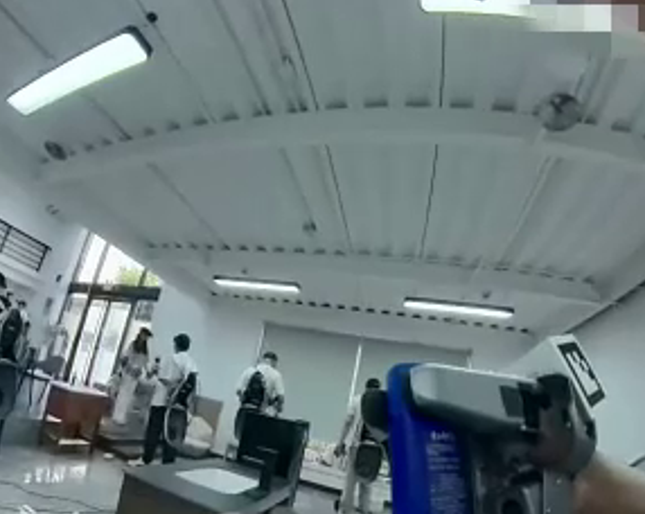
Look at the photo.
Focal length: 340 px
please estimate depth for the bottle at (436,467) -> 0.156 m
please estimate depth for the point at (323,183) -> 2.838 m
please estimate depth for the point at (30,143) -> 2.579 m
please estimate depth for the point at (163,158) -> 2.460 m
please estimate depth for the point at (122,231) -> 4.008 m
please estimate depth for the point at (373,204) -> 3.002 m
